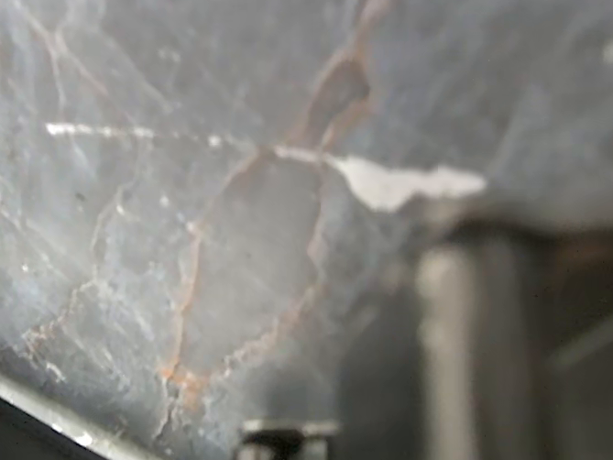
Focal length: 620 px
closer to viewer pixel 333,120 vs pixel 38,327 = pixel 333,120
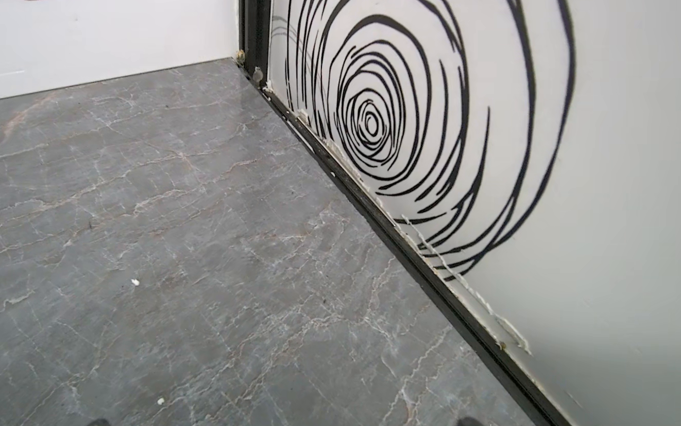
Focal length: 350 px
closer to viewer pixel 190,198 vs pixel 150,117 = pixel 190,198
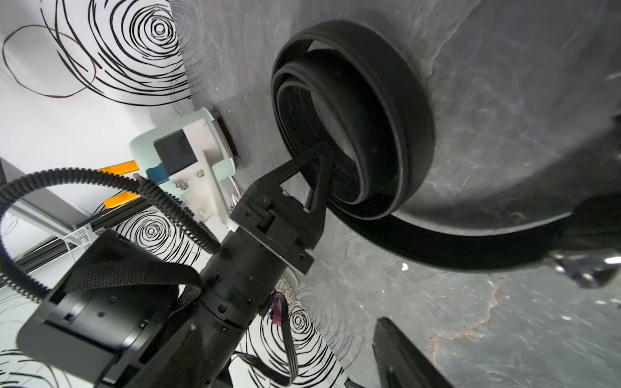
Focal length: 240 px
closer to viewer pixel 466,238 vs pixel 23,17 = pixel 466,238
